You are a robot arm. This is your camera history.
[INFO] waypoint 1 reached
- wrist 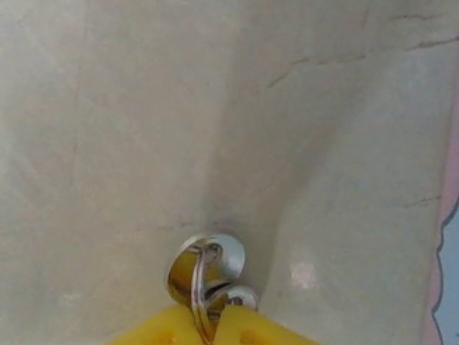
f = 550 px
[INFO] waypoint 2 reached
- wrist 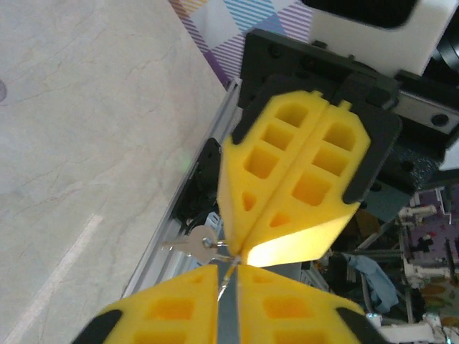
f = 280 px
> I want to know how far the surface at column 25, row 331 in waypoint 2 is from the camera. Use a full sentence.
From the lens, the surface at column 25, row 331 in waypoint 2 is about 10.9 inches away.
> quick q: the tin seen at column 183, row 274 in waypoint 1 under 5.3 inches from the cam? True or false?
True
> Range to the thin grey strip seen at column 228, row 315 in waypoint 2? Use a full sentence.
The camera is separated from the thin grey strip seen at column 228, row 315 in waypoint 2 by 20.2 inches.
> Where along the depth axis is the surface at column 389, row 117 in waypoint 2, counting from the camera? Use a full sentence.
The surface at column 389, row 117 in waypoint 2 lies at roughly 3.9 inches from the camera.
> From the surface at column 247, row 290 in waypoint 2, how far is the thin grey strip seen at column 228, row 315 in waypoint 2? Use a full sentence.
A straight line from the surface at column 247, row 290 in waypoint 2 to the thin grey strip seen at column 228, row 315 in waypoint 2 would be 19.5 inches long.
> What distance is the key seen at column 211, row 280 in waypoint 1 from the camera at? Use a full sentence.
Along the camera's viewing axis, the key seen at column 211, row 280 in waypoint 1 is 3.7 inches out.
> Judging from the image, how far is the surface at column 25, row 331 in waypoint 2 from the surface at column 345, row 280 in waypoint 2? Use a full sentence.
The real-world distance between the surface at column 25, row 331 in waypoint 2 and the surface at column 345, row 280 in waypoint 2 is approximately 117.0 inches.
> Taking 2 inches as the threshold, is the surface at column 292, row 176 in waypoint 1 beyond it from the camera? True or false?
True
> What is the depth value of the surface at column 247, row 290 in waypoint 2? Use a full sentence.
The distance between the lens and the surface at column 247, row 290 in waypoint 2 is 2.9 inches.
